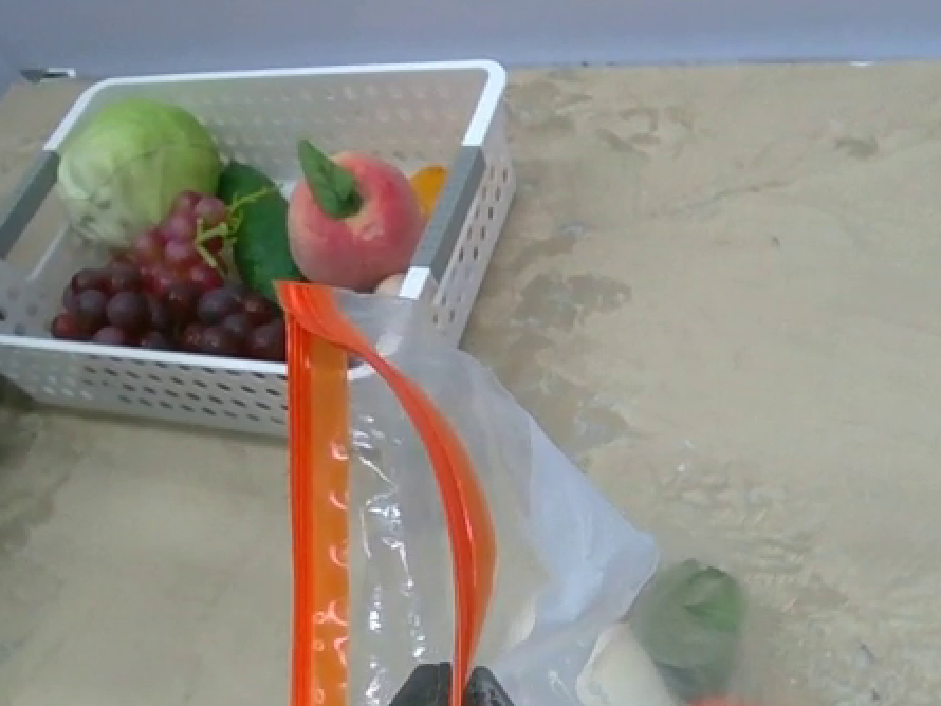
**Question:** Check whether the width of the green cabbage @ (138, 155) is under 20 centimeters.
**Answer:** Yes.

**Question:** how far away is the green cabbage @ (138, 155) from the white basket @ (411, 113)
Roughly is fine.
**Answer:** 16 centimeters.

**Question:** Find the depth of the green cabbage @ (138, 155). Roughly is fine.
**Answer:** 52 centimeters.

